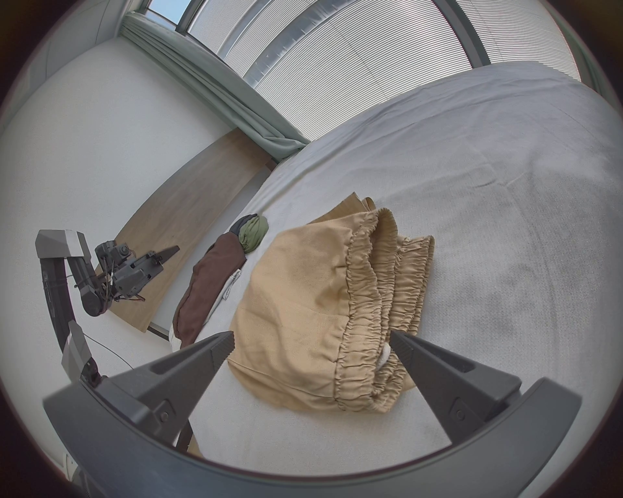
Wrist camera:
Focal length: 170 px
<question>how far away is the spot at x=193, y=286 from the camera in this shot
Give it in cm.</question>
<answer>~47.9 centimeters</answer>
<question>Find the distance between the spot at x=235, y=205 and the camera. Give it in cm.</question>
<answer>~104.3 centimeters</answer>
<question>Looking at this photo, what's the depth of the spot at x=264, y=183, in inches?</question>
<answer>~41.8 inches</answer>
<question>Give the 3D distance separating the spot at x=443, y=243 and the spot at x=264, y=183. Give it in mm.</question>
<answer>~1113 millimeters</answer>
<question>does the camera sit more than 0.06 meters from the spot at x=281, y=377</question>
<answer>yes</answer>
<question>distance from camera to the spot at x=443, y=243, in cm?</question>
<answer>~13.3 centimeters</answer>
